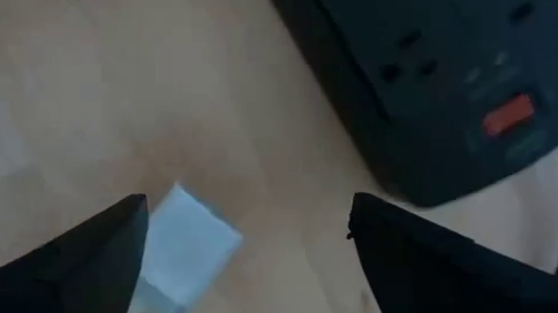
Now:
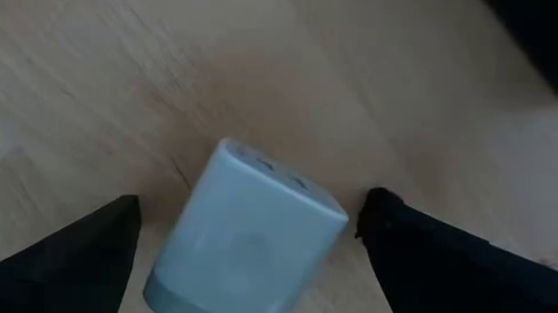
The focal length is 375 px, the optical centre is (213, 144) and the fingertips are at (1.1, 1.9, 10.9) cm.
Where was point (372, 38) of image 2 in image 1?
[274, 138]
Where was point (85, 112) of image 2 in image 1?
[86, 147]
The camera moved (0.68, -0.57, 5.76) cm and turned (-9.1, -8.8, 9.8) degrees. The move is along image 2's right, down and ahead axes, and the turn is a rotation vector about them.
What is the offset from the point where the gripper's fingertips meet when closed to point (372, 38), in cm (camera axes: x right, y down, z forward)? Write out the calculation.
Same point in image 1: (274, 138)
Lens distortion: small
Corrected for the turn = (274, 138) rotated by (9.1, 8.8, -9.8) degrees = (329, 60)
Parallax in x = 329 − 372 = -43 px
Pixels from centre = 329 − 213 = 116 px
Depth = (focal length × move right − pixels from centre × move ahead) / parallax = (375 × 0.68 − 116 × 5.76) / (-43) = (255 − 668.16) / (-43) = -413.16 / (-43) = 9.6 cm
Right of the camera = (x − centre x) × depth / focal length = (372 − 213) × 9.6 / 375 = 4.1 cm
Down from the camera = (y − centre y) × depth / focal length = (38 − 144) × 9.6 / 375 = -2.7 cm
From the fingertips = (right, down, depth) − fingertips = (4.1, -2.7, 9.6) − (1.1, 1.9, 10.9) = (3.0, -4.6, -1.3) cm
Between the fingers? no
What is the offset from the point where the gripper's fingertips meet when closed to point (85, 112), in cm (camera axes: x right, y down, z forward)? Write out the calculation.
Same point in image 1: (86, 147)
Lens distortion: small
Corrected for the turn = (86, 147) rotated by (9.1, 8.8, -9.8) degrees = (144, 104)
Parallax in x = 144 − 85 = 59 px
Pixels from centre = 144 − 213 = -69 px
Depth = (focal length × move right − pixels from centre × move ahead) / parallax = (375 × 0.68 − (-69) × 5.76) / 59 = (255 − (-397.44)) / 59 = 652.44 / 59 = 11.1 cm
Right of the camera = (x − centre x) × depth / focal length = (85 − 213) × 11.1 / 375 = -3.8 cm
Down from the camera = (y − centre y) × depth / focal length = (112 − 144) × 11.1 / 375 = -0.9 cm
From the fingertips = (right, down, depth) − fingertips = (-3.8, -0.9, 11.1) − (1.1, 1.9, 10.9) = (-4.9, -2.8, 0.2) cm
Between the fingers? no
